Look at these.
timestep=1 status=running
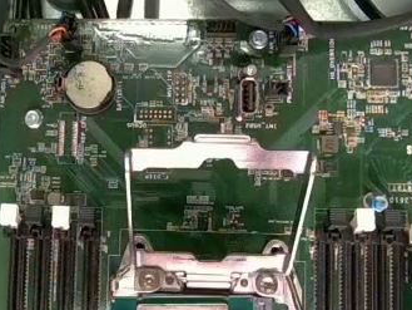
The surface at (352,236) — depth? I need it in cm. 20.3 cm.
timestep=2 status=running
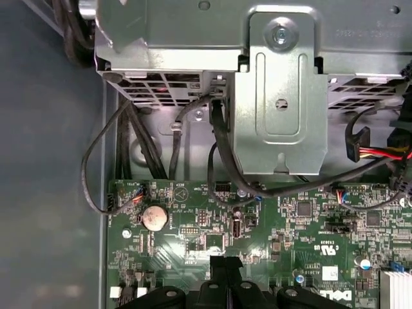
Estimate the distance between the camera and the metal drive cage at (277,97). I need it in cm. Estimated at 13.0 cm.
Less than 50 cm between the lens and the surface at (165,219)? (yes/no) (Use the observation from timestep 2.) yes
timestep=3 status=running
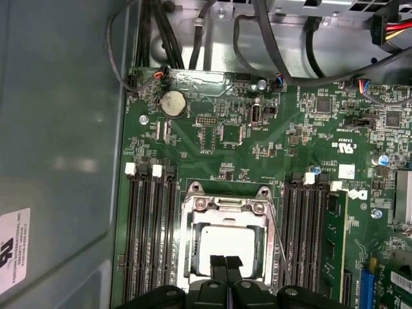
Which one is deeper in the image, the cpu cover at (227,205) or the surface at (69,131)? The cpu cover at (227,205) is the more distant one.
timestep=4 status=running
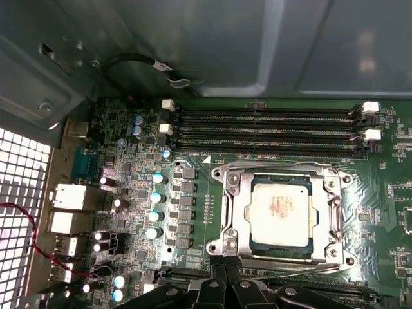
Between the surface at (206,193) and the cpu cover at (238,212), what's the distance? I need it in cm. I'd say 2.8 cm.
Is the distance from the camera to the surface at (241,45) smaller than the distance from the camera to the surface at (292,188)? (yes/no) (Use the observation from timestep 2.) yes
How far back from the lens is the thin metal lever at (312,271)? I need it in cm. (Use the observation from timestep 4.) The depth is 17.2 cm.
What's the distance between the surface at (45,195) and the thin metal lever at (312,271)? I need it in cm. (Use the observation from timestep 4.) Looks like 19.1 cm.
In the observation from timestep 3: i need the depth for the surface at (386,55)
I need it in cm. Its depth is about 22.2 cm.
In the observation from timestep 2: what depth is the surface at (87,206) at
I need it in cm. Estimated at 18.2 cm.
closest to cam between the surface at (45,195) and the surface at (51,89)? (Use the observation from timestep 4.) The surface at (51,89) is nearer.
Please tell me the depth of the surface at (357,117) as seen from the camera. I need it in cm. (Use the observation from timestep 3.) 20.8 cm.
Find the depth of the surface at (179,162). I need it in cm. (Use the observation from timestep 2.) I'd estimate 22.6 cm.
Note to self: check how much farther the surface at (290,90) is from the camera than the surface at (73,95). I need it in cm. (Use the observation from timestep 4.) About 3.0 cm further away.
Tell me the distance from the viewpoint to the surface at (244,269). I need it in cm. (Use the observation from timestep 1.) About 19.5 cm from the camera.
